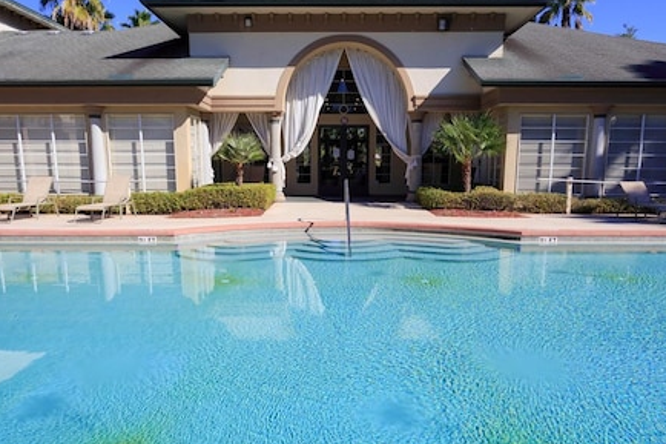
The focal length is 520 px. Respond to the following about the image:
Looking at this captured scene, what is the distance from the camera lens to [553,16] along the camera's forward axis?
33.5 m

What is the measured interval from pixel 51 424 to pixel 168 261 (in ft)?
19.6

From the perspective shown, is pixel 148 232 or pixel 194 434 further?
pixel 148 232

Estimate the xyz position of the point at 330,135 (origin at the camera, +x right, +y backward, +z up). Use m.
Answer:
(-0.09, -20.56, 3.36)

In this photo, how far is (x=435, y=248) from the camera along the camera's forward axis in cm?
1124

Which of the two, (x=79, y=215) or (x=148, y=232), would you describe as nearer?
(x=148, y=232)

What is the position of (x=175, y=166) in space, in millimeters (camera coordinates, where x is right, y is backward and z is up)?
(-4595, -15306, 1603)

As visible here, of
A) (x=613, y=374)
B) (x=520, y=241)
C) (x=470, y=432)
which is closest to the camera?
(x=470, y=432)

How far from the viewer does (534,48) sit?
58.5 feet

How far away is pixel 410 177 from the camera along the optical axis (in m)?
17.6

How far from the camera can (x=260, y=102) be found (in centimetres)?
1669

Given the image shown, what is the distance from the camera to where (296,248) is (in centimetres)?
1121

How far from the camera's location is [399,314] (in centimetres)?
696

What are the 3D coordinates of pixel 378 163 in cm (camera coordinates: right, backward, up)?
(178, -2043, 227)

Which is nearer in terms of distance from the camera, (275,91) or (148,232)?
(148,232)

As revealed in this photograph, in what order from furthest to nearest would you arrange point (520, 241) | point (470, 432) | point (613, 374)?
point (520, 241), point (613, 374), point (470, 432)

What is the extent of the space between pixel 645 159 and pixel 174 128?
13862 millimetres

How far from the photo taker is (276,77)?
1665 cm

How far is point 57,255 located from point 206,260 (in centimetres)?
319

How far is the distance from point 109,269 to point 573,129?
1297cm

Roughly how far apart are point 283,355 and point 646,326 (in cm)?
455

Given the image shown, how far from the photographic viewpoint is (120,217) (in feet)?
45.9

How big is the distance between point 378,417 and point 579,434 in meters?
1.59
